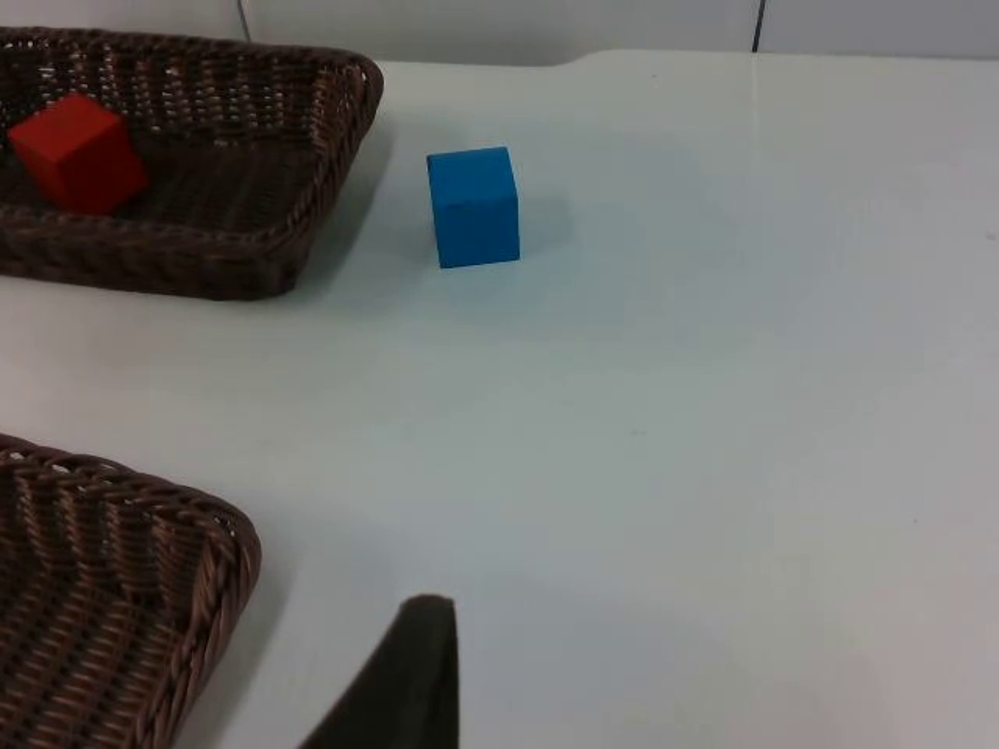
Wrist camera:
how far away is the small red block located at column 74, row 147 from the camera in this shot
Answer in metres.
0.560
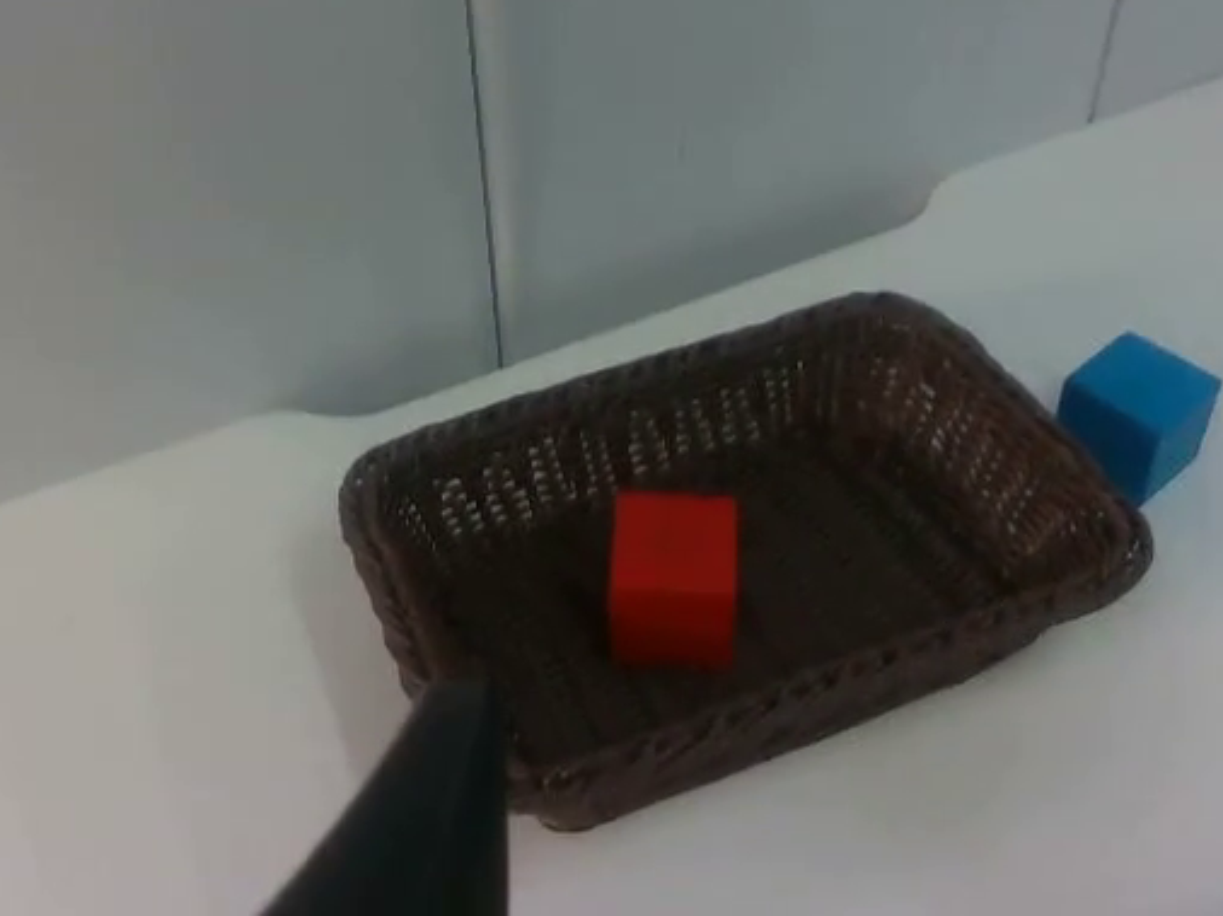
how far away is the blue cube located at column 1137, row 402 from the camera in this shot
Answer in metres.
0.664
